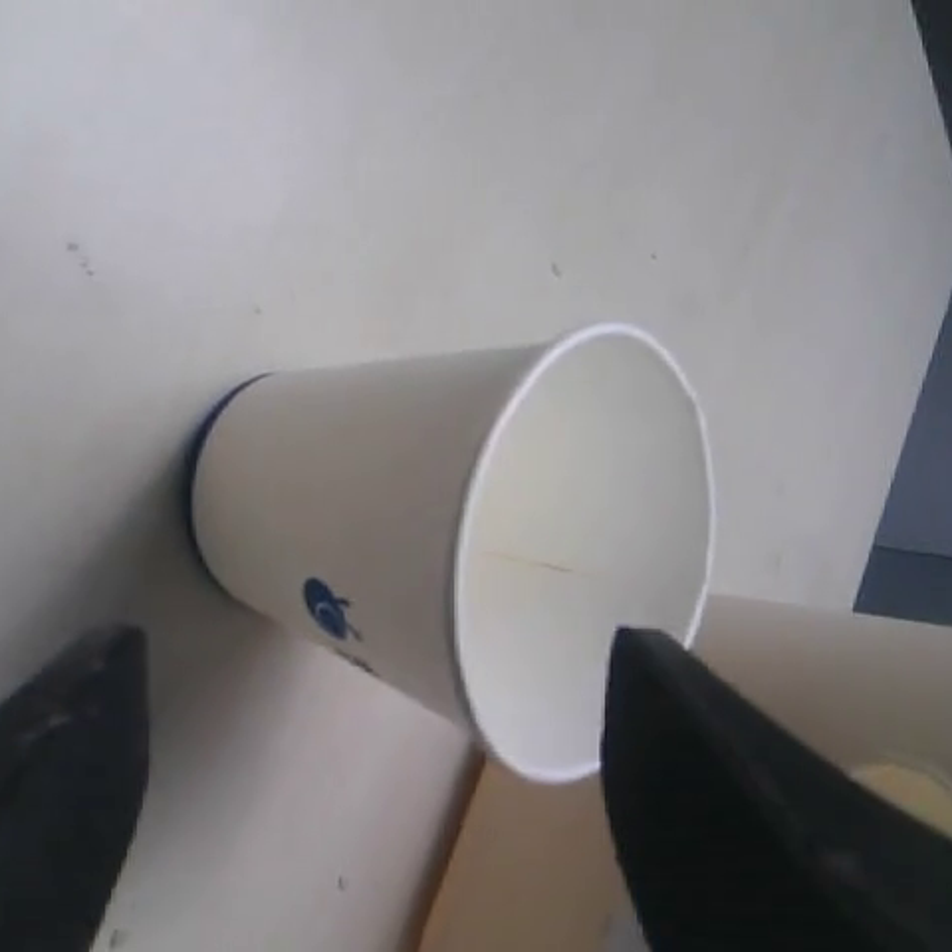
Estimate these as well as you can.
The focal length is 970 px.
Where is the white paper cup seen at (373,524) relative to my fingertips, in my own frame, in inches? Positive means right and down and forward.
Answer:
(+0.0, -0.1, +1.7)
